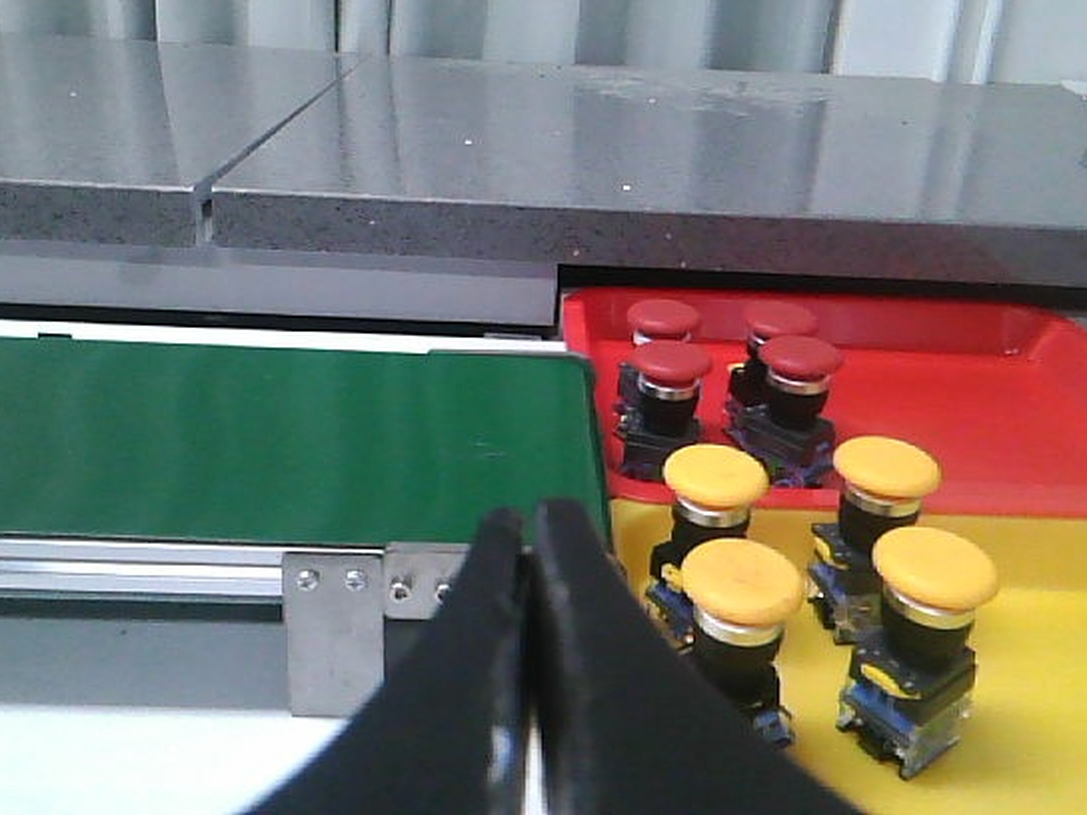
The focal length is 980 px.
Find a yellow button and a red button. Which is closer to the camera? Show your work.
Yellow button: at (738, 580), depth ≈ 30.9 cm
Red button: at (796, 356), depth ≈ 46.1 cm
Compare the depths: 30.9 < 46.1
Answer: yellow button
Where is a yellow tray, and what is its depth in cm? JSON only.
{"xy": [1066, 734], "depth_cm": 35.2}
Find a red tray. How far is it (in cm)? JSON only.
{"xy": [1036, 416], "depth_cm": 57.1}
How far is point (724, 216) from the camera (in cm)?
60.7
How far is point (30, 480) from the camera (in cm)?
35.1
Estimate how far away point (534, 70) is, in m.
1.092
